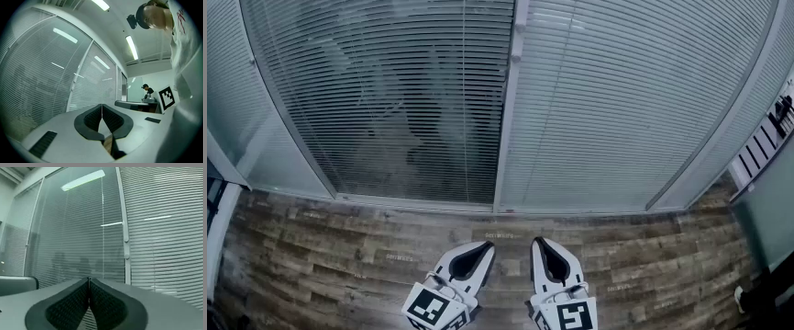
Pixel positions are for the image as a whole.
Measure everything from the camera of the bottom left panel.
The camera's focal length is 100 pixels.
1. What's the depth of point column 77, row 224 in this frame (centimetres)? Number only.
84.2
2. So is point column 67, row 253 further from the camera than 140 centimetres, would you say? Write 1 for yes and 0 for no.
0
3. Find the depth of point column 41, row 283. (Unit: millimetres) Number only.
902
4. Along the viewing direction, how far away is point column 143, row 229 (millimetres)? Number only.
646
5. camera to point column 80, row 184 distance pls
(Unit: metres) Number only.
0.903
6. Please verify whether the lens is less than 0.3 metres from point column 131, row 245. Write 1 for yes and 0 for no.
0
